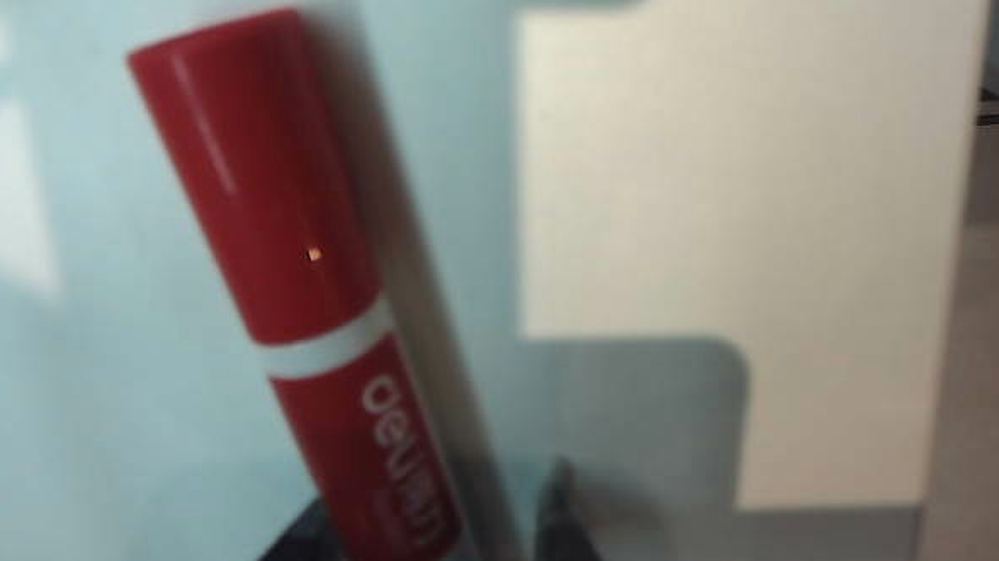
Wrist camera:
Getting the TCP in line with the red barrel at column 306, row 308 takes 0.011 m left and 0.034 m up.
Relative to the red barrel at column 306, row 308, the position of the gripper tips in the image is lower.
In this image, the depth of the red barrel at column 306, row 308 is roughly 0.075 m.
